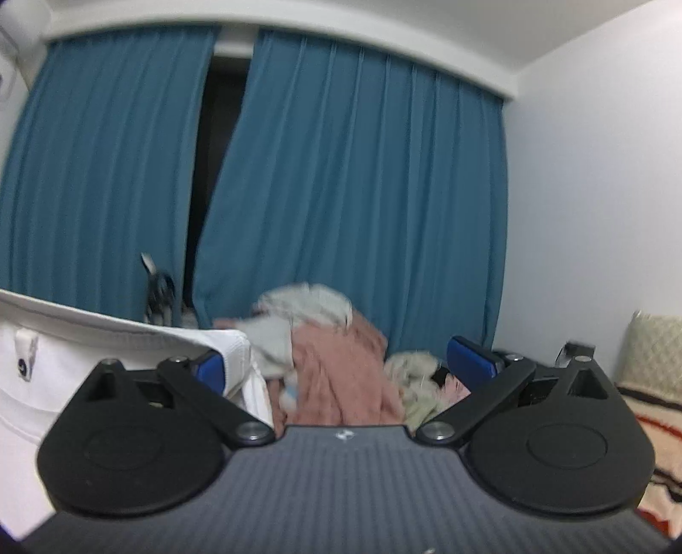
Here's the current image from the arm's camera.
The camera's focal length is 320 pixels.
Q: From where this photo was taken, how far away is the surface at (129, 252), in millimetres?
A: That's 1296mm.
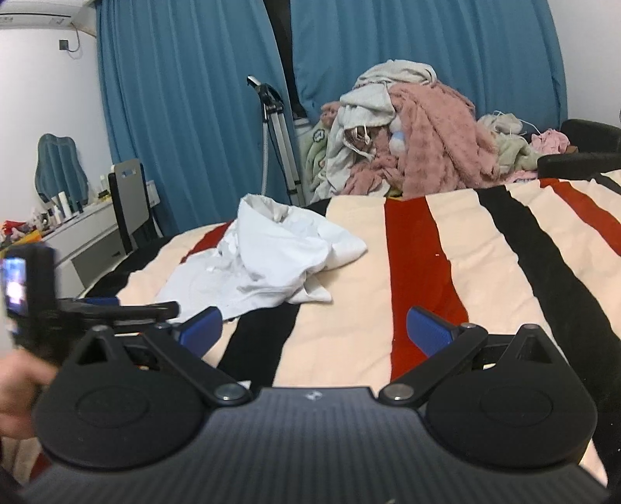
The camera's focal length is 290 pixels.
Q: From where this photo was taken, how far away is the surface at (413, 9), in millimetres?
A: That's 1187mm.
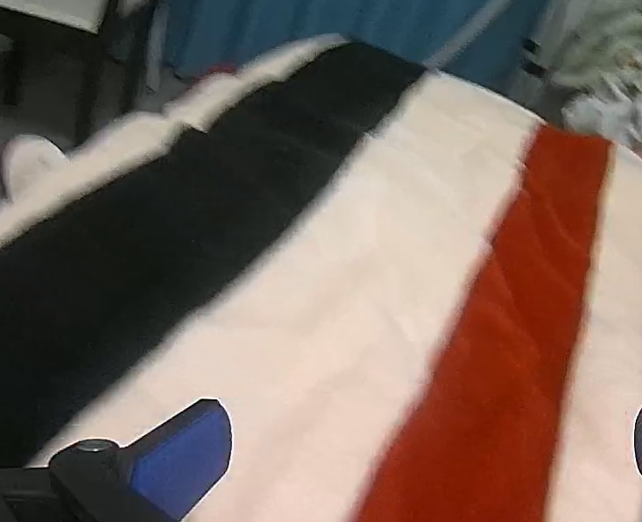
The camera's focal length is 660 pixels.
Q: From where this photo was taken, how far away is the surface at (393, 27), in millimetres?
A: That's 1719mm.
